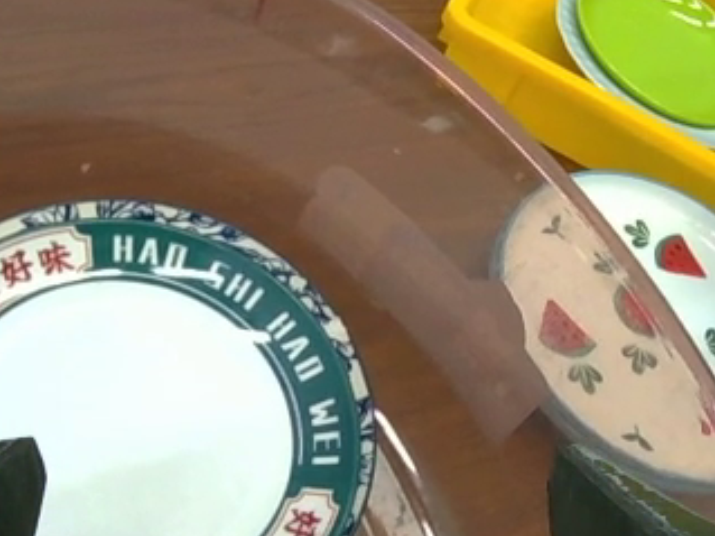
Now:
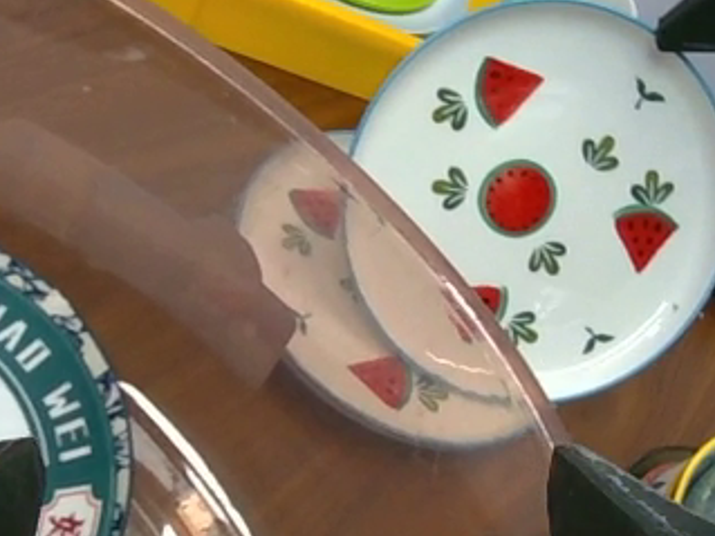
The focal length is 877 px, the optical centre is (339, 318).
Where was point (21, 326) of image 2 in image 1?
[304, 341]
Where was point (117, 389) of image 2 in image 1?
[371, 415]
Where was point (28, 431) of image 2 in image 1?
[291, 431]
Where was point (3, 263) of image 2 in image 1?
[300, 285]
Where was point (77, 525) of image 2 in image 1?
[314, 522]
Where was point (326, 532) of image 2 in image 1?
out of view
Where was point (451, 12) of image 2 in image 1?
out of view
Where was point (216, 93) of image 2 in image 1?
[519, 172]
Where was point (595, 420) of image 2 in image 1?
out of view
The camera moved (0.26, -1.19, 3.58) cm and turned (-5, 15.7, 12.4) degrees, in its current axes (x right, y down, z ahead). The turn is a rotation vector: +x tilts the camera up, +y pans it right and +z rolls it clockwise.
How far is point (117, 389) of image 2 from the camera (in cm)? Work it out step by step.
Same point in image 1: (371, 415)
Lens distortion: small
With the camera's turn undone = (371, 415) rotated by (5, -15.7, -12.4) degrees = (141, 357)
Shift in y = 357 − 389 = -32 px
Pixels from centre = 357 − 318 = 39 px
Depth = (focal length × move down − pixels from centre × move ahead) / shift = (877 × (-1.19) − 39 × 3.58) / (-32) = (-1043.63 − 139.62) / (-32) = -1183.25 / (-32) = 37.0 cm
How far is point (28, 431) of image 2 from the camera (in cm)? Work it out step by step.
Same point in image 1: (291, 431)
Lens distortion: small
With the camera's turn undone = (291, 431) rotated by (5, -15.7, -12.4) degrees = (62, 393)
Shift in y = 393 − 431 = -38 px
Pixels from centre = 393 − 318 = 75 px
Depth = (focal length × move down − pixels from centre × move ahead) / shift = (877 × (-1.19) − 75 × 3.58) / (-38) = (-1043.63 − 268.5) / (-38) = -1312.13 / (-38) = 34.5 cm
